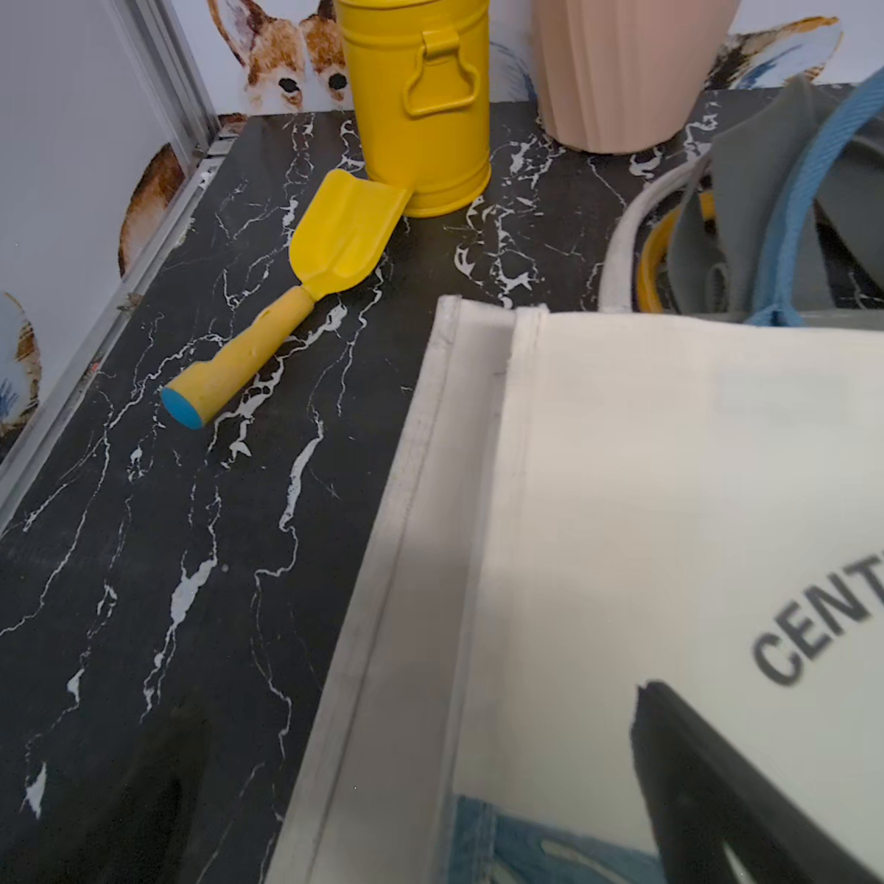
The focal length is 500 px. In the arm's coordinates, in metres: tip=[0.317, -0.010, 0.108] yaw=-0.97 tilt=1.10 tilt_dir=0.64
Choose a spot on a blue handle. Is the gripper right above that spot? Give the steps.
Blue handle: at (787, 259)
Spot straight below the gripper: (450, 758)
Offset right in the image: about 0.131 m
Offset up in the image: about 0.137 m
Image right, in the arm's axes = (cos(yaw), sin(yaw)) = (cos(-0.97), sin(-0.97)) = (0.565, -0.825)
Image up, in the arm's axes = (-sin(yaw), cos(yaw)) = (0.825, 0.565)
Move = offset right * image right + offset up * image up = 0.131 * (0.565, -0.825) + 0.137 * (0.825, 0.565) = (0.187, -0.031) m
New position = tip + move = (0.317, -0.010) + (0.187, -0.031) = (0.504, -0.041) m
Length of the move = sqrt(0.187^2 + (-0.031)^2) = 0.190 m
Lined up (within 0.02 m)? 0.190 >= 0.02, so no
